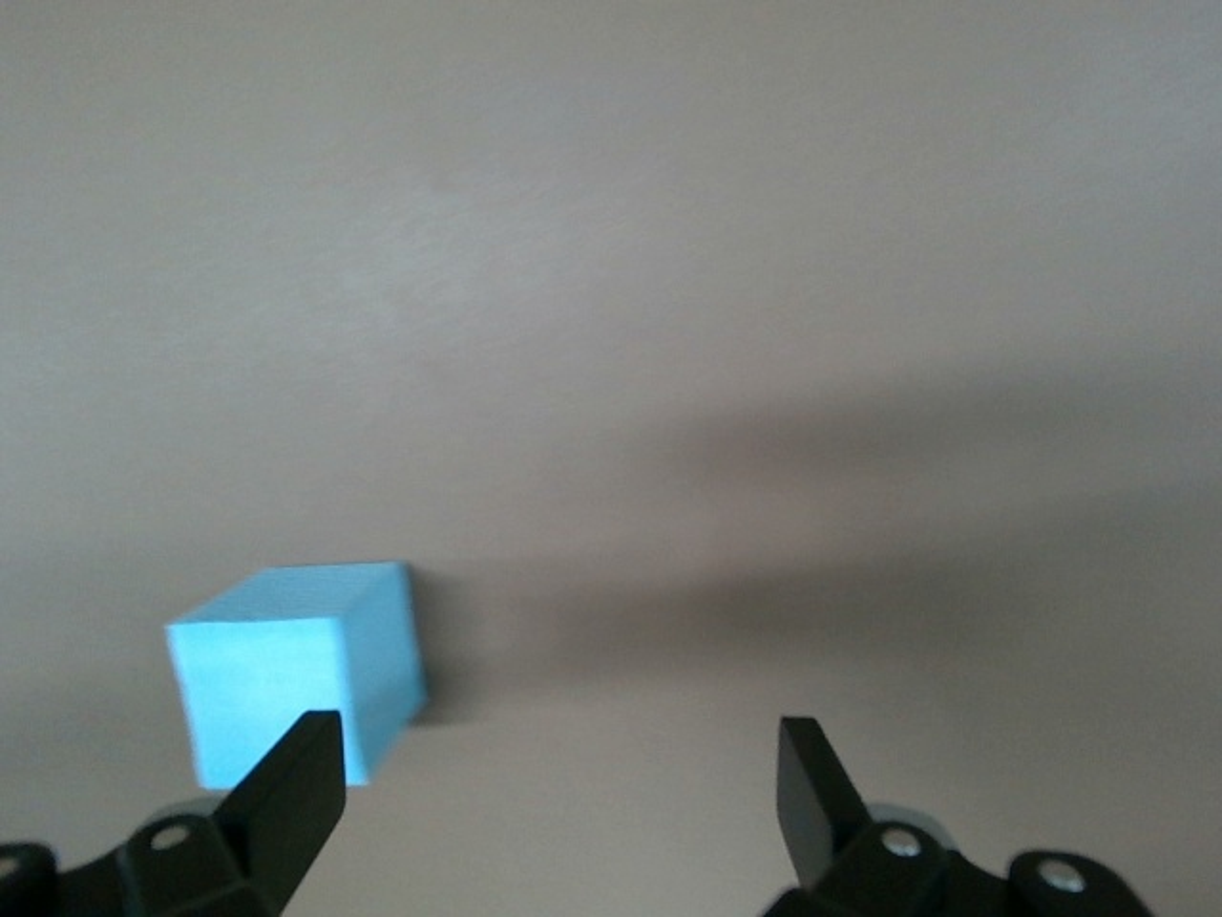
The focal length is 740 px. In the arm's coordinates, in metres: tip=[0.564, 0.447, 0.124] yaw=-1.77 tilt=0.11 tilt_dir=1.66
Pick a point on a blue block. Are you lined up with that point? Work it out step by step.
Blue block: pixel (302, 639)
Spot straight below the gripper: (618, 568)
Offset right in the image ≈ -0.095 m
Offset up in the image ≈ -0.007 m
Image right, in the arm's axes = (cos(yaw), sin(yaw)) = (cos(-1.77), sin(-1.77)) = (-0.198, -0.980)
Image up, in the arm's axes = (-sin(yaw), cos(yaw)) = (0.980, -0.198)
Move = offset right × image right + offset up × image up = -0.095 × (-0.198, -0.980) + (-0.007) × (0.980, -0.198) = (0.012, 0.094) m
Goal = tip + move = (0.564, 0.447) + (0.012, 0.094) = (0.576, 0.541) m
Length of the move = √(0.012² + 0.094²) = 0.095 m
Lined up (within 0.02 m)? 0.095 ≥ 0.02, so no
